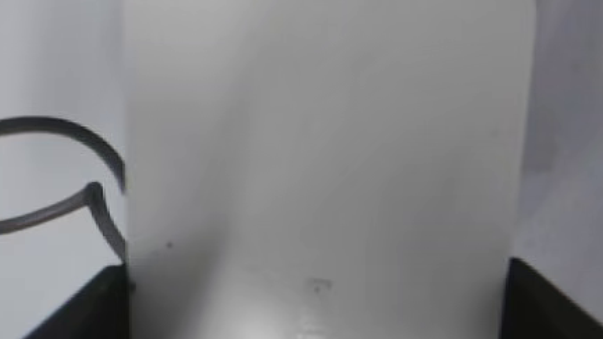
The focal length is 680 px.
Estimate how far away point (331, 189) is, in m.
0.110
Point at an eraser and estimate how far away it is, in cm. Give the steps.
Pixel: (328, 132)
Endpoints: (128, 213), (513, 215)
Size in pixels = √((513 − 128)² + (215 − 213)²) = 385 px
Real size ≈ 6.2 cm
Depth = focal length × real size ÷ size in pixels = 680 × 6.2 ÷ 385 = 11.0 cm
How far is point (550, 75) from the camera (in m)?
0.142
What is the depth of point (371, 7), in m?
0.104
